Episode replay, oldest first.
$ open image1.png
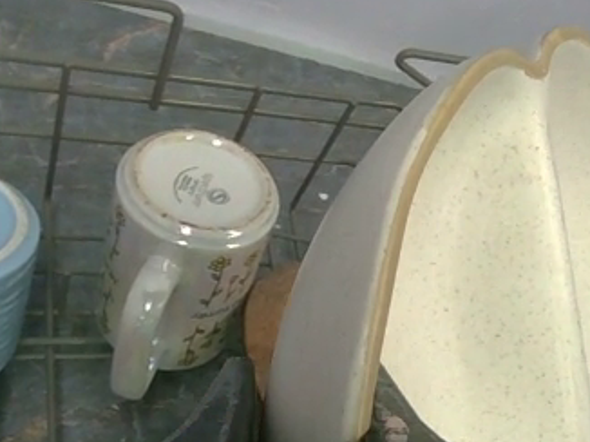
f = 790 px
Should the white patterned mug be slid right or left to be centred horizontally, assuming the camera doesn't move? right
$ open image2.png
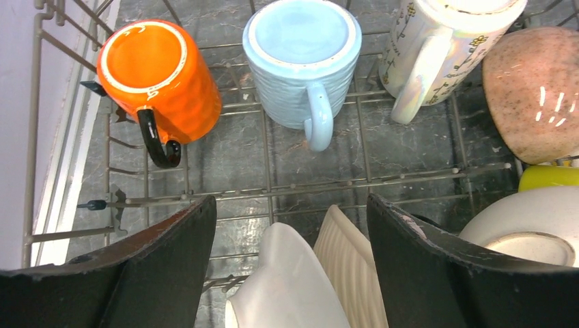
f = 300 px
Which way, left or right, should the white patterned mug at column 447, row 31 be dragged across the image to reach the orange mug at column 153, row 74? left
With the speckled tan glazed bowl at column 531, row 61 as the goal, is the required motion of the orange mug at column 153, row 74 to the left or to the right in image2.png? right
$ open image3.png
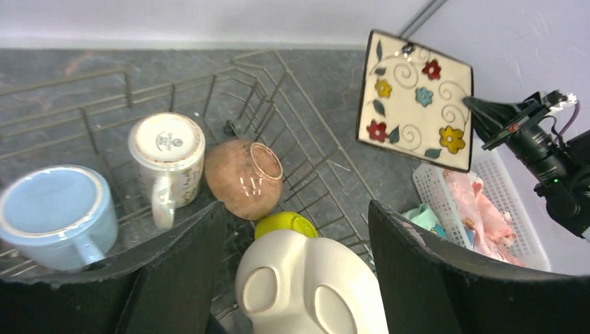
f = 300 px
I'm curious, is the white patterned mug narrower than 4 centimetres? no
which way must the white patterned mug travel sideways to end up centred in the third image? right
